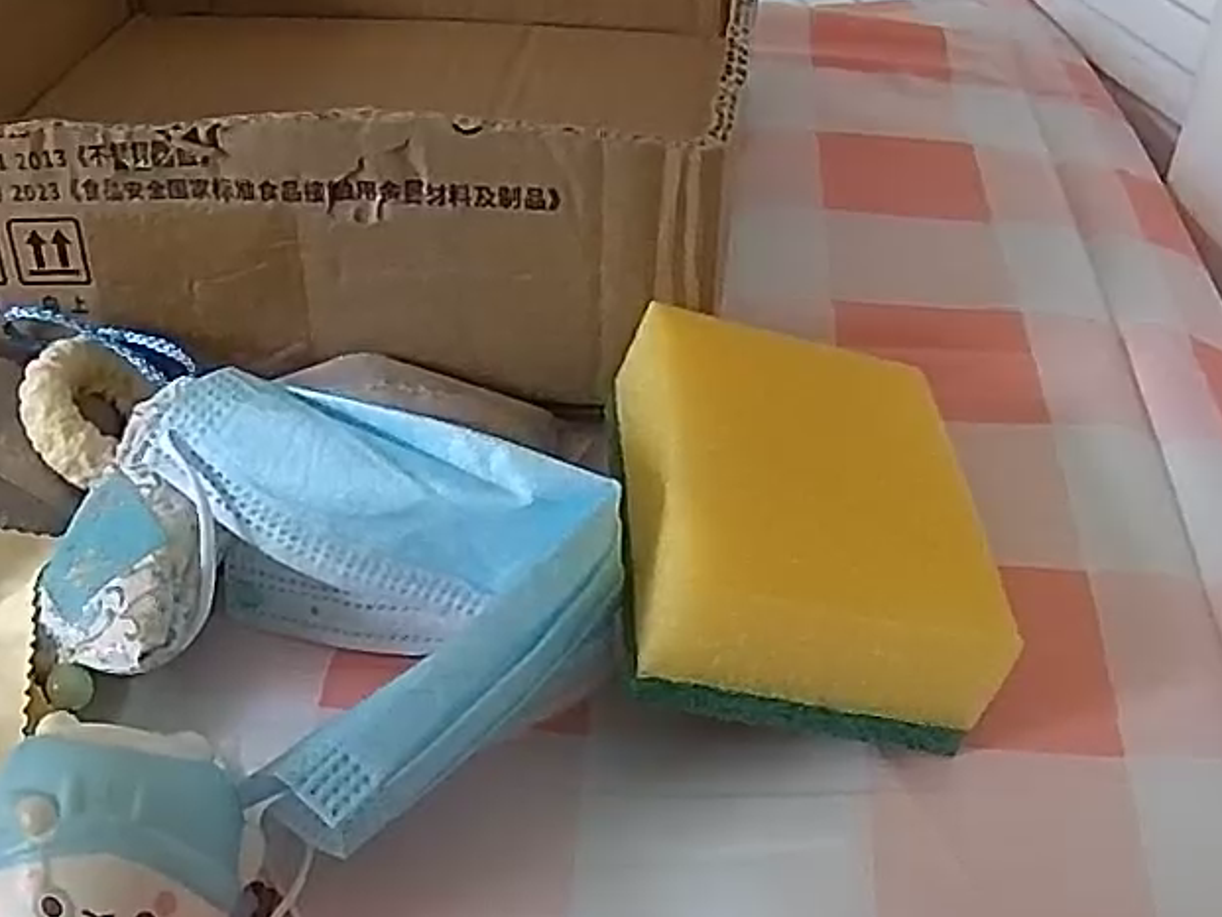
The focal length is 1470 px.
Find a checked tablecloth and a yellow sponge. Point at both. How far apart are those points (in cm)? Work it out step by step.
Checked tablecloth: at (919, 878), depth ≈ 26.6 cm
Yellow sponge: at (801, 544), depth ≈ 26.9 cm
Gap in the image plane ≈ 6.5 cm
Depth gap = 26.9 - 26.6 = 0.3 cm
Total distance = √(gap in the image plane² + depth gap²) = √(6.5² + 0.3²) = 6.5 cm
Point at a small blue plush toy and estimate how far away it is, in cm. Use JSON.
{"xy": [113, 878], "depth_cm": 21.1}
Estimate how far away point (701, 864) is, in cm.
26.6
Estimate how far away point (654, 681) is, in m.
0.266
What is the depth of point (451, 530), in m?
0.272
